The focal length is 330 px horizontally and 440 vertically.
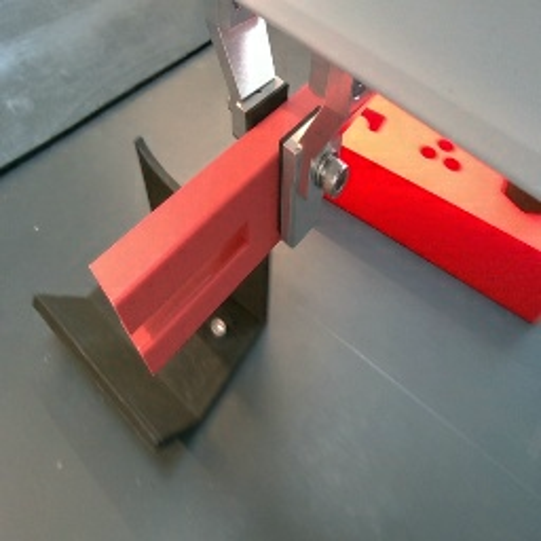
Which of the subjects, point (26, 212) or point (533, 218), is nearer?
point (533, 218)

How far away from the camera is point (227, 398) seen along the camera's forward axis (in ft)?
0.737

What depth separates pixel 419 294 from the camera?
0.887ft

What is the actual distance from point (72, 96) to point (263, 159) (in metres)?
0.341

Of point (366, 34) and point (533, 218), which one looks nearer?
point (366, 34)

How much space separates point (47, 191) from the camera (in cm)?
32.0

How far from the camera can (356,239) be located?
0.981 feet

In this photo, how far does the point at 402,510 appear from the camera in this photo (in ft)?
0.635

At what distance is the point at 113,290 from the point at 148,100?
1.170 ft

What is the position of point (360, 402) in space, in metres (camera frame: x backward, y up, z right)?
(-0.225, -0.068, 0.066)

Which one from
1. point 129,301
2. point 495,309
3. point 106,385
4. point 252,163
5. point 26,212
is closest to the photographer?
point 129,301

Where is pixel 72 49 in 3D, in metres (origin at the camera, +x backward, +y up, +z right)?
(-0.369, 0.187, -0.216)

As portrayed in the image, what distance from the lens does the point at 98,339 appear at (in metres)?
0.217

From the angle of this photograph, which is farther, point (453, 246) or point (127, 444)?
point (453, 246)

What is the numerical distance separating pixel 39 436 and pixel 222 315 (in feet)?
0.431

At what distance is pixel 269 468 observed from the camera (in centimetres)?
20.4

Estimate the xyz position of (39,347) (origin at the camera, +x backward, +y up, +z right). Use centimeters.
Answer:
(-24.0, -4.3, -16.5)

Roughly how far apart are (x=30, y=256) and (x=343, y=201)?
280 mm

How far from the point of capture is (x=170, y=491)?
0.643ft

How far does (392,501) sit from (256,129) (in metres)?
0.178

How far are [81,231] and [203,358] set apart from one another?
0.156 metres

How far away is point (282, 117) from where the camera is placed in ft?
0.445

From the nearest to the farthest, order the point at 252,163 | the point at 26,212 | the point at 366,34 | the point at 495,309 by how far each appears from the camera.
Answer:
the point at 366,34, the point at 252,163, the point at 495,309, the point at 26,212
